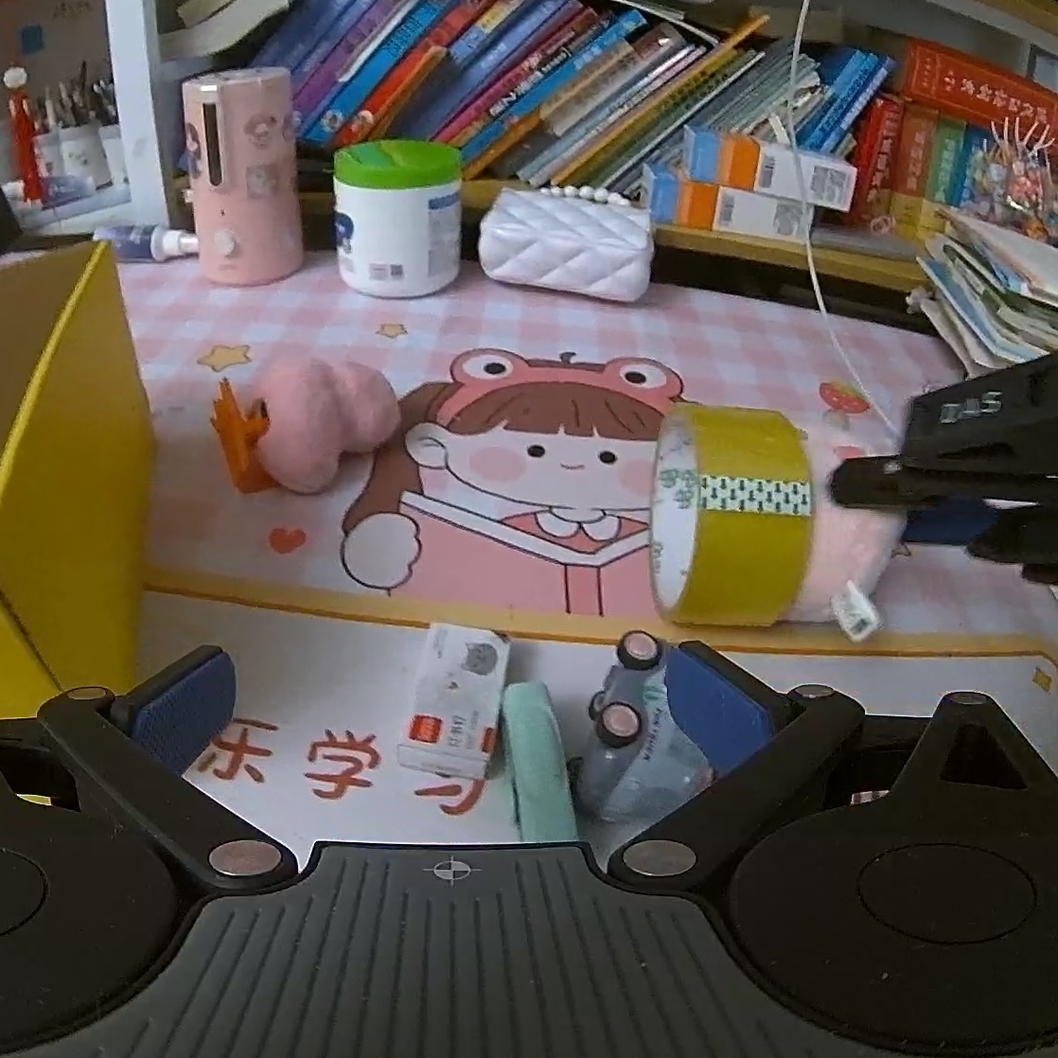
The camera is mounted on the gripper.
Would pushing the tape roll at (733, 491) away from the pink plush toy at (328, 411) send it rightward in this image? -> Yes
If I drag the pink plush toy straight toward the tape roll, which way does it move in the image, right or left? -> Right
